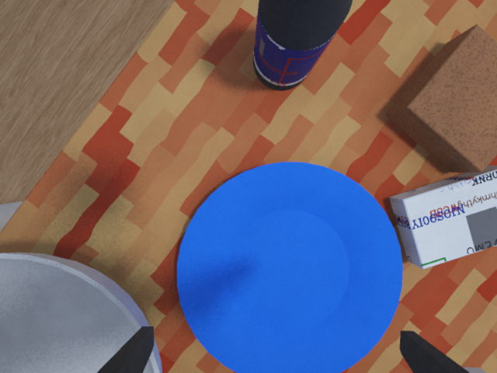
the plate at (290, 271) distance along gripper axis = 0.143 m
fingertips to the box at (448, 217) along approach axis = 0.129 m
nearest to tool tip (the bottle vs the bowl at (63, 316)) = the bottle
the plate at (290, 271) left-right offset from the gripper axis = right: 0.023 m
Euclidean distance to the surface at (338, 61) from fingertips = 0.216 m
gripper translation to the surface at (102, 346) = left: 0.128 m, down: 0.090 m and forward: 0.137 m
